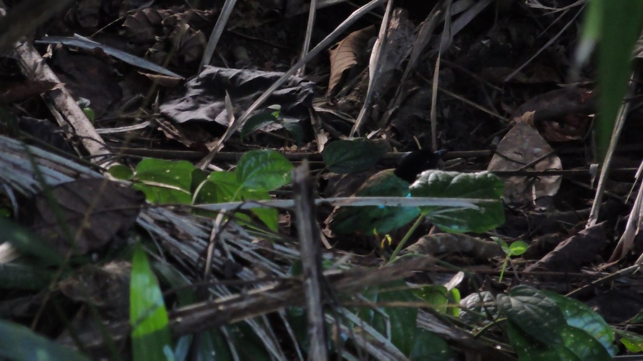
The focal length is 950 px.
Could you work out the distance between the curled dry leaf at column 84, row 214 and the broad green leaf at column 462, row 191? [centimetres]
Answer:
48
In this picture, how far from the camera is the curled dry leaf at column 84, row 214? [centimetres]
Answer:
95
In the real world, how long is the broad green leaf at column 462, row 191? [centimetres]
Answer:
12
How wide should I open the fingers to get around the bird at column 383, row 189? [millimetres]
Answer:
80
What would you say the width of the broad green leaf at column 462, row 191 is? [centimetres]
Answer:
8
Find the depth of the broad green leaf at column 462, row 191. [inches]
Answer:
47
